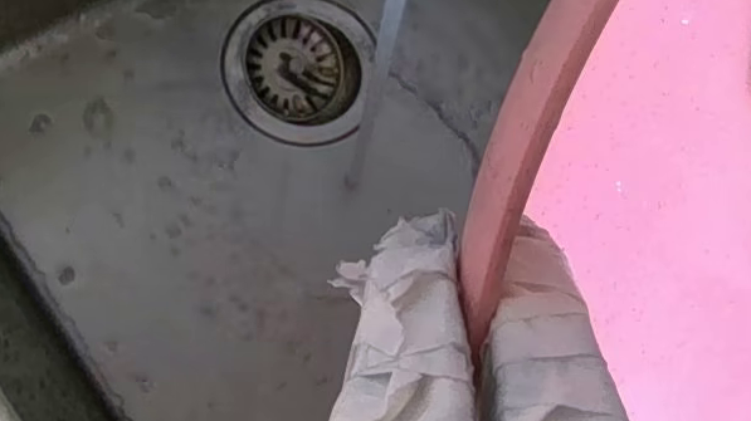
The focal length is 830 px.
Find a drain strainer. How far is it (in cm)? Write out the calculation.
Position in the image: (296, 55)
Endpoints: (223, 54), (362, 81)
Span in the image = √((362 - 223)² + (81 - 54)²) = 142 px
Physical span ≈ 9.7 cm
Depth = focal length · physical span / span in the image = 830 · 9.7 / 142 = 56.7 cm
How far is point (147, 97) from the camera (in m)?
0.543
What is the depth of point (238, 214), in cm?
54.1
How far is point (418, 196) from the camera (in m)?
0.577
